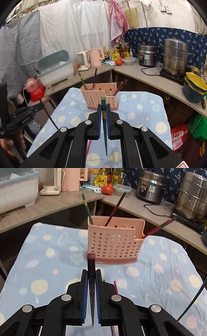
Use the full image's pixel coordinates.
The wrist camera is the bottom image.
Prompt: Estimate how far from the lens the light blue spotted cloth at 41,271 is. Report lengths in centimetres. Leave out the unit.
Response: 36.9

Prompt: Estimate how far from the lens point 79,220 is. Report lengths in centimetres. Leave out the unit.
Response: 107.8

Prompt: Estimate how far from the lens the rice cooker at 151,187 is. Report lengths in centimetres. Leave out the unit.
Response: 86.8

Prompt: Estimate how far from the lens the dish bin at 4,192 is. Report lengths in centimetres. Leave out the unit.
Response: 40.2

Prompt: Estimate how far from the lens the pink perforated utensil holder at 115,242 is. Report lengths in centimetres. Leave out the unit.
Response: 38.8

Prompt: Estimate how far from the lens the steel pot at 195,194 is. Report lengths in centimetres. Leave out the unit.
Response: 61.5

